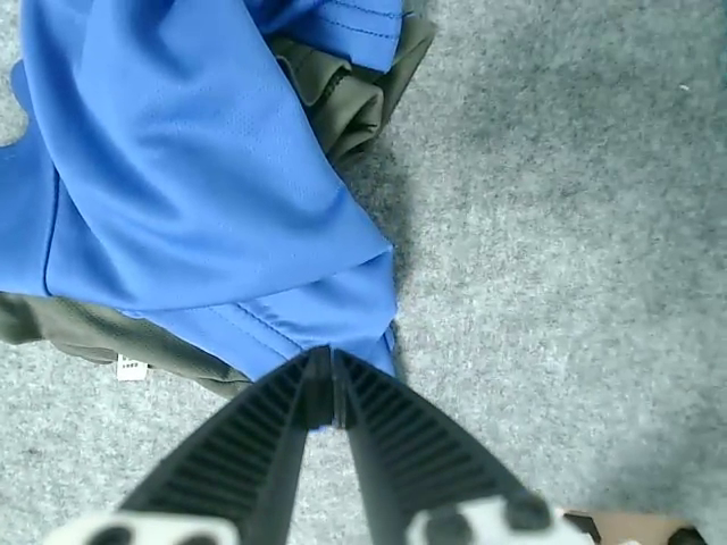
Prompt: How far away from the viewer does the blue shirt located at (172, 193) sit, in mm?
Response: 160 millimeters

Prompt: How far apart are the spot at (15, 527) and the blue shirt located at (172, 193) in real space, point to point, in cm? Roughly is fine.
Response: 26 centimeters

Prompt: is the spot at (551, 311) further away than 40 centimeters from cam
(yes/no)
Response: no

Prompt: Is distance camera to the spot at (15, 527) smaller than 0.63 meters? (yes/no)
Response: yes

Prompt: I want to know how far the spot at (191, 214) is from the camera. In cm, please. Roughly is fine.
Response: 16 centimeters

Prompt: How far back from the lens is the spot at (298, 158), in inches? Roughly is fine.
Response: 7 inches

